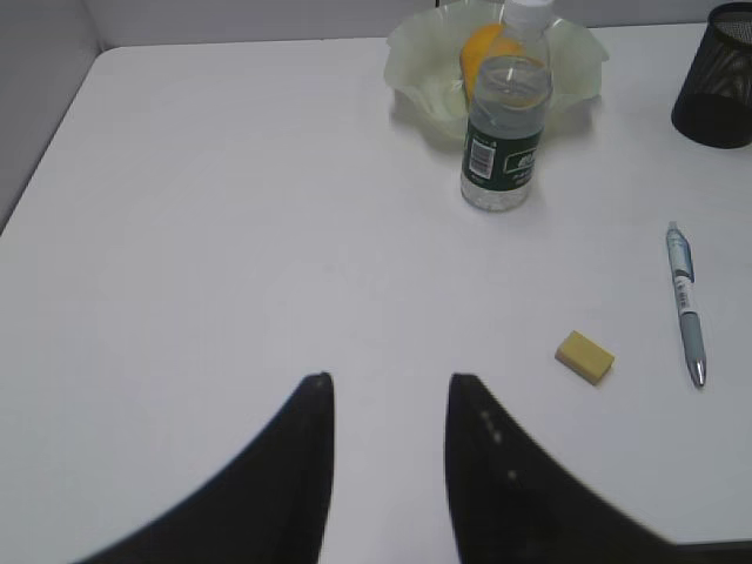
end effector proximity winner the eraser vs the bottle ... The eraser.
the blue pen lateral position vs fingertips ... Right: 0.215 m.
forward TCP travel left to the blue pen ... 0.279 m.
